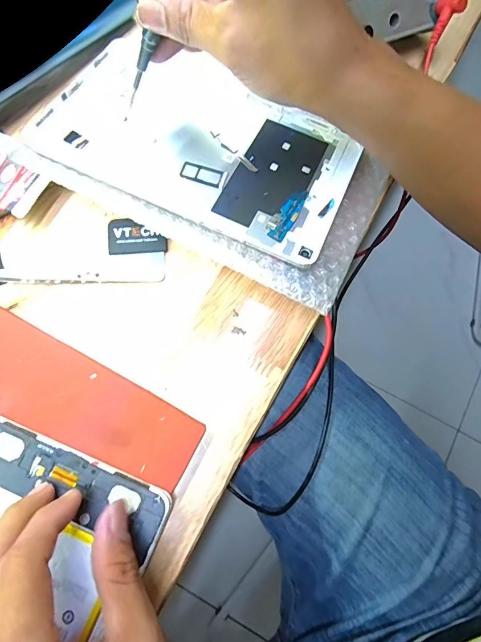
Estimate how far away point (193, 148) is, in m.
0.268
